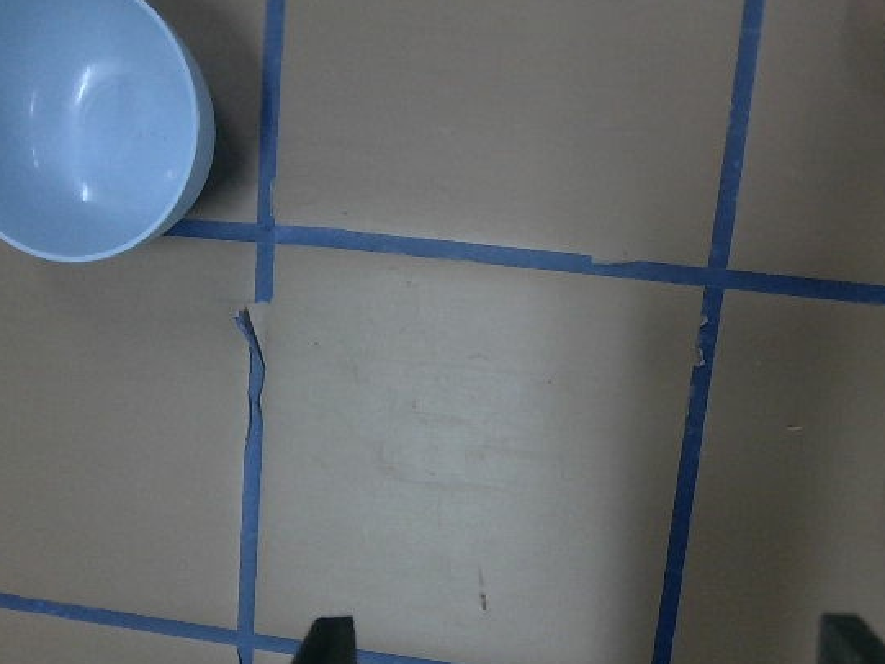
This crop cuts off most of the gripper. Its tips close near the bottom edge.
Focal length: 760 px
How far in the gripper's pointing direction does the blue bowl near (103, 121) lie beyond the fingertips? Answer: about 261 millimeters
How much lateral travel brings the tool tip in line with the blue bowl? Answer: 237 millimeters left
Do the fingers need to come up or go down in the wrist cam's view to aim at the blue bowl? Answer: up
